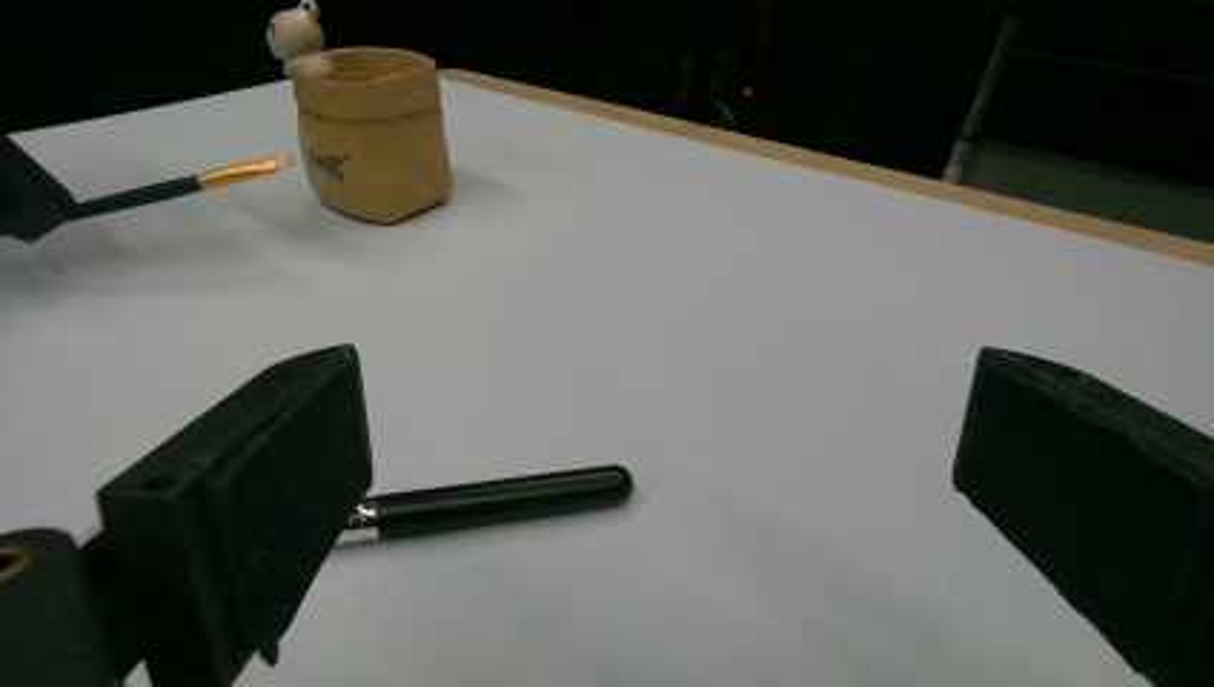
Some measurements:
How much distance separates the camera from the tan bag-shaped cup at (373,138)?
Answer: 31.7cm
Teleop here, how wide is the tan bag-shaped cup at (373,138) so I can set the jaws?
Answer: 7.7cm
